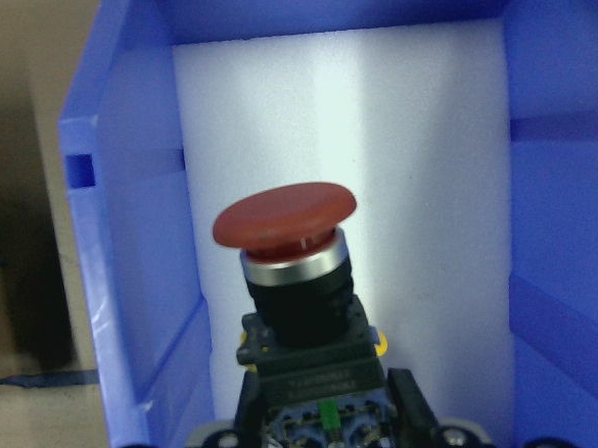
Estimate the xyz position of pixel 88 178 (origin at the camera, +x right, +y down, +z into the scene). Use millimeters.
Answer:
(-66, -15, 149)

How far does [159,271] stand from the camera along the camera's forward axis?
198 mm

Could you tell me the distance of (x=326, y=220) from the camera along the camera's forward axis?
0.418 feet

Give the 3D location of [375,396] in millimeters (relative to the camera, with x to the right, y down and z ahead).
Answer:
(21, 47, 129)

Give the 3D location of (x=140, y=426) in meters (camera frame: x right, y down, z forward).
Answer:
(-0.055, 0.070, 0.163)

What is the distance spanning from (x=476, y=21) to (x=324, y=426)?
218mm

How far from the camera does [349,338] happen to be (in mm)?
131

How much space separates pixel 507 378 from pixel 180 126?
23.4cm

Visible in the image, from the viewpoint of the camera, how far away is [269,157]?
257mm

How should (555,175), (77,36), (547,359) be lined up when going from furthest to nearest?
1. (77,36)
2. (547,359)
3. (555,175)

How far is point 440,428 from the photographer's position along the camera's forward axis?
0.113m

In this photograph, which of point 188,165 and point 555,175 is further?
point 188,165

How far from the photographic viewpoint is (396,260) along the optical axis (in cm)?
26.7

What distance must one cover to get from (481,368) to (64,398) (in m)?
0.264

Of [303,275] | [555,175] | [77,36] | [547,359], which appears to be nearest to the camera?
[303,275]

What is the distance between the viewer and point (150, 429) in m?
0.166

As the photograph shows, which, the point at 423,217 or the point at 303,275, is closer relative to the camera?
the point at 303,275

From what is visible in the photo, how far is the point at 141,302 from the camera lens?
6.90 inches

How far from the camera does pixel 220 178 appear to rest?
0.847 ft

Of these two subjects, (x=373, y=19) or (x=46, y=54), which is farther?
(x=46, y=54)

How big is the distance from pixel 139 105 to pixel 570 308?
0.676 feet

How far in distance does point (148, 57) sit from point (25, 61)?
0.120m

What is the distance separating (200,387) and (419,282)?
0.132 m
